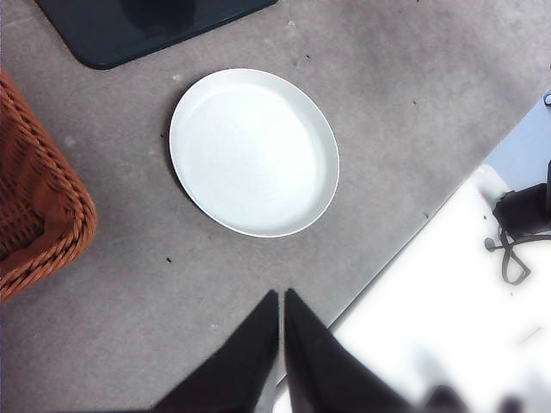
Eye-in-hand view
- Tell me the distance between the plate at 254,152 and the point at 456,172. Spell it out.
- Thirty centimetres
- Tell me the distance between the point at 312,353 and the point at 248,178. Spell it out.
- Thirty-three centimetres
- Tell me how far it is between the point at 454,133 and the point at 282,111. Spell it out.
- Twenty-seven centimetres
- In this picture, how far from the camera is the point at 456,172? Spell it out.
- Fifty-four centimetres
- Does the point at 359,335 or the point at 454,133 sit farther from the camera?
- The point at 454,133
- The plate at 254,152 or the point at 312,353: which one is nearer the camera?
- The point at 312,353
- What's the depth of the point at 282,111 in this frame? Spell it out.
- Forty-five centimetres
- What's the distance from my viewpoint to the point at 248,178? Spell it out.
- Forty-one centimetres
